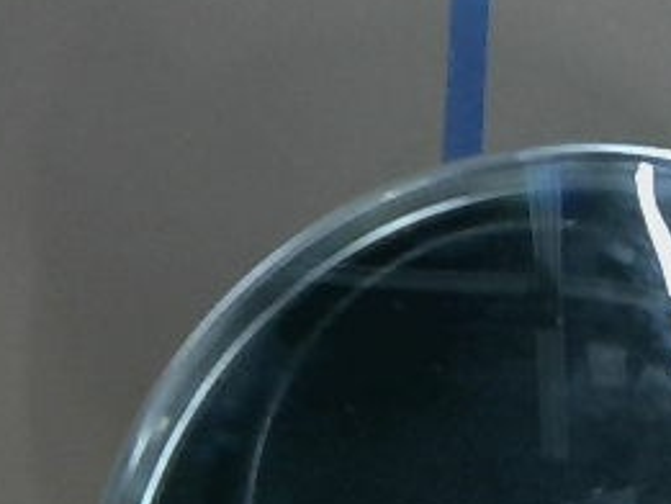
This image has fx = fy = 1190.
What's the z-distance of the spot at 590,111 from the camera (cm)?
It's roughly 29.8 centimetres from the lens.

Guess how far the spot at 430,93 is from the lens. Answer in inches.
Estimated at 11.9 inches.

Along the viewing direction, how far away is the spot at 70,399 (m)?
It's roughly 0.310 metres from the lens.

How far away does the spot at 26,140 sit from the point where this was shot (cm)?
31.0 centimetres or so.

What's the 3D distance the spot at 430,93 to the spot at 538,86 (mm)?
roughly 28 millimetres

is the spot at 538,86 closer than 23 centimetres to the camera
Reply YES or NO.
NO.

